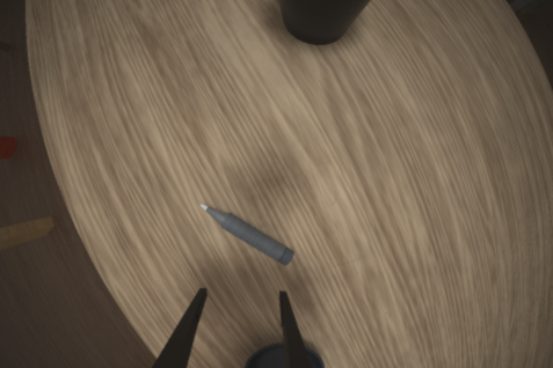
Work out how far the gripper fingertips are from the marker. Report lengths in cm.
about 6.8 cm
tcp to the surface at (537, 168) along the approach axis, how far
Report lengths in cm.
about 7.4 cm
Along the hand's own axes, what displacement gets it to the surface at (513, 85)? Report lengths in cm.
right by 32.8 cm, up by 19.3 cm, forward by 9.5 cm
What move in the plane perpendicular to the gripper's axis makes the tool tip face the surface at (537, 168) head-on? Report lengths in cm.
right by 37.5 cm, up by 9.2 cm
